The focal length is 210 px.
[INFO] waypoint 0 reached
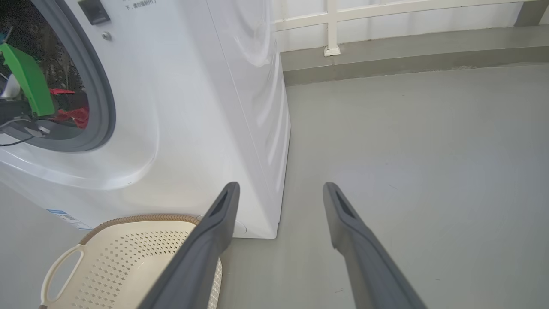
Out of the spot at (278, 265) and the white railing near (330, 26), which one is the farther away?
The white railing near (330, 26)
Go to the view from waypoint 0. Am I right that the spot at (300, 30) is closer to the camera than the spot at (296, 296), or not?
No
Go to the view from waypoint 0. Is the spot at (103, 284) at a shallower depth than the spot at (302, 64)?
Yes
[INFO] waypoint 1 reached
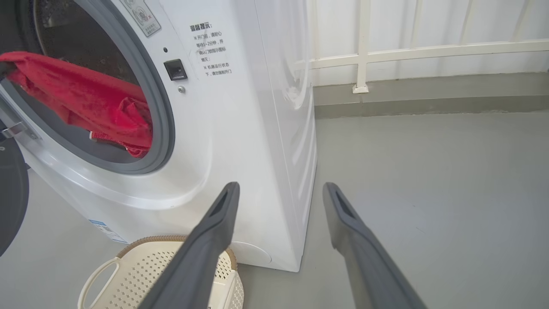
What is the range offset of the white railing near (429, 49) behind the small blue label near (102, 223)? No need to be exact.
Approx. 26 centimeters
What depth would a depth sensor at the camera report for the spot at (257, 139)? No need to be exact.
Approx. 24 centimeters
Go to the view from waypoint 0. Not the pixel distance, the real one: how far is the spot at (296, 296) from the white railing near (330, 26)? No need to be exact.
Approx. 90 centimeters
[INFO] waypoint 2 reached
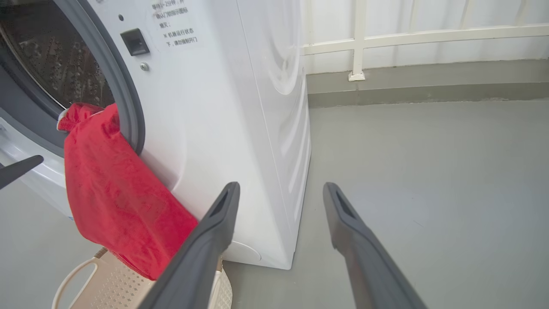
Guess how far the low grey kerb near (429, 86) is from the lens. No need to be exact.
Approx. 77 centimeters
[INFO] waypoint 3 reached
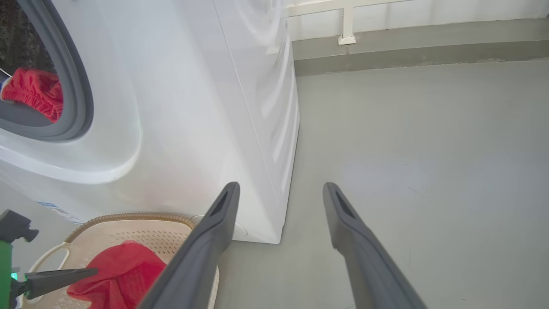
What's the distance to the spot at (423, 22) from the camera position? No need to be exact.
Approx. 83 centimeters
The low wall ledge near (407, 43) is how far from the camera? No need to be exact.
Approx. 76 centimeters
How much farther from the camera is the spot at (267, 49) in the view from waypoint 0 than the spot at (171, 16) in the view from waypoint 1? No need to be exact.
22 centimeters
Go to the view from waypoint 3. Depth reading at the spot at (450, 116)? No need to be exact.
Approx. 56 centimeters
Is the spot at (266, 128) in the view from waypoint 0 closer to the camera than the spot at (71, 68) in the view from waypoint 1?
No
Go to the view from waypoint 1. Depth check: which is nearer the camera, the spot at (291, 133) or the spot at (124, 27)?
The spot at (124, 27)
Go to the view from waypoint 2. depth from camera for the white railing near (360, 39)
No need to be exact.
Approx. 78 centimeters
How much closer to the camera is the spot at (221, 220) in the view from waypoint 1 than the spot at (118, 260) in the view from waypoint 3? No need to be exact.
22 centimeters
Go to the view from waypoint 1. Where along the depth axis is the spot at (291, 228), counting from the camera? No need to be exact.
Approx. 36 centimeters
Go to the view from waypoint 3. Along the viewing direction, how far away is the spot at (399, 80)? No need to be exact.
Approx. 72 centimeters
